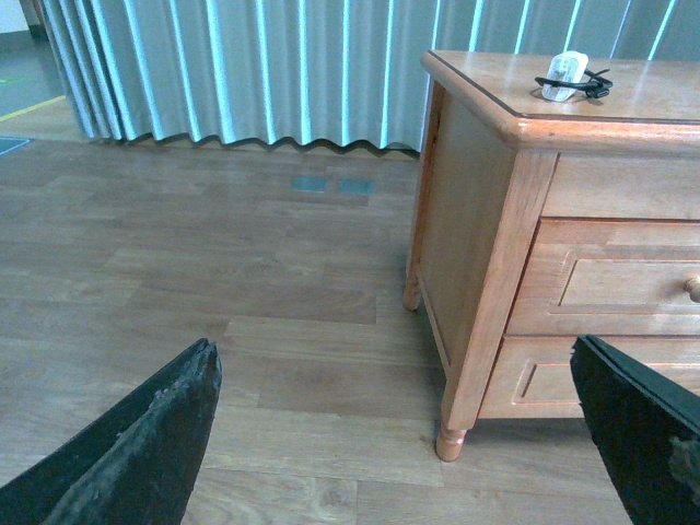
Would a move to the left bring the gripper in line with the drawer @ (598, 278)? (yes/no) no
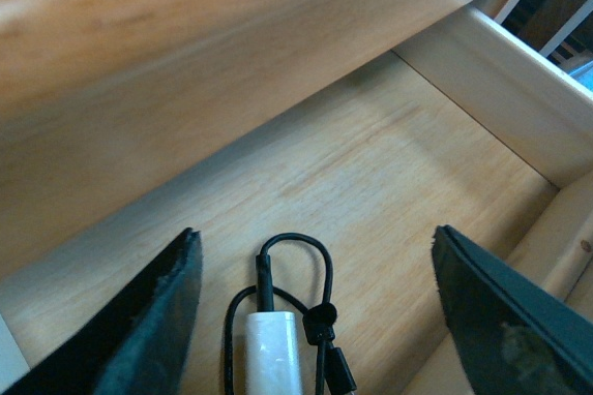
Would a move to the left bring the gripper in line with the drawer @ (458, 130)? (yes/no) no
